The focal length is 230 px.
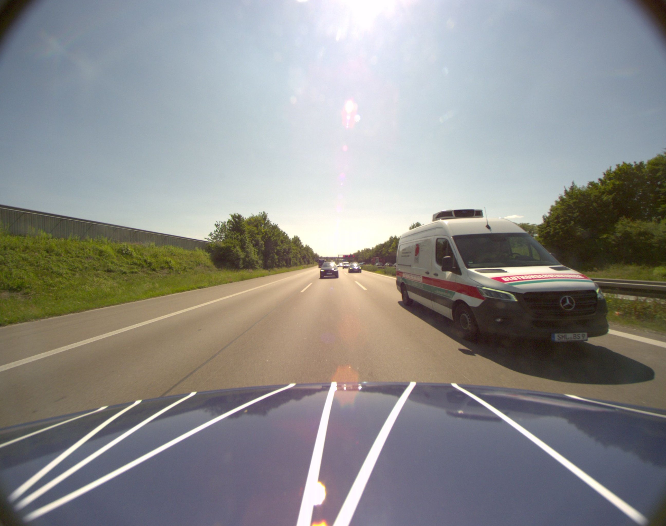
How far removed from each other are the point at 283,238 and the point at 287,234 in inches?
347

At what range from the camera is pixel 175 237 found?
27.8 metres

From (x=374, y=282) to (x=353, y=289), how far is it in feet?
15.2

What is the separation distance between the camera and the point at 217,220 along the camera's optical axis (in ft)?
173

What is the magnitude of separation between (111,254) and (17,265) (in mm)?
5920

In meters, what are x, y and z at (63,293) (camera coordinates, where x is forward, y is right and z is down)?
(11.74, -13.62, 1.42)

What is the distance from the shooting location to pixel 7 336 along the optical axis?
6.57 metres

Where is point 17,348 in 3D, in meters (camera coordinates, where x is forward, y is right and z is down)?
(5.35, -7.24, 1.89)

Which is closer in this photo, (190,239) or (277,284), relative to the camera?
(277,284)

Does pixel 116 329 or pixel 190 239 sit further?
pixel 190 239

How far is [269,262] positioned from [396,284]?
4627 cm

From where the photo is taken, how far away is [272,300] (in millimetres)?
10993

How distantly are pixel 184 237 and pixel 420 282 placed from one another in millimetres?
31498

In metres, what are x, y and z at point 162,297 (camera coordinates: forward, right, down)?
(13.81, -10.16, 1.86)

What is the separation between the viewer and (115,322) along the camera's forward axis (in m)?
7.58

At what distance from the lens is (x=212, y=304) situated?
409 inches

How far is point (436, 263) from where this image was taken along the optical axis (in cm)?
824

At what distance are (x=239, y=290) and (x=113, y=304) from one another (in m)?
6.23

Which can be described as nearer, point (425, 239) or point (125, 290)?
point (425, 239)

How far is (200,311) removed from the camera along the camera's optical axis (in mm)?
8862

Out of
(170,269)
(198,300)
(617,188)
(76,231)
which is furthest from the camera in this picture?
(617,188)

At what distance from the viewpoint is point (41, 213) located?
15.1 m

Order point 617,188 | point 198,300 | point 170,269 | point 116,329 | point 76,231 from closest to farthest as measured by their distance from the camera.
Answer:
point 116,329 < point 198,300 < point 76,231 < point 170,269 < point 617,188
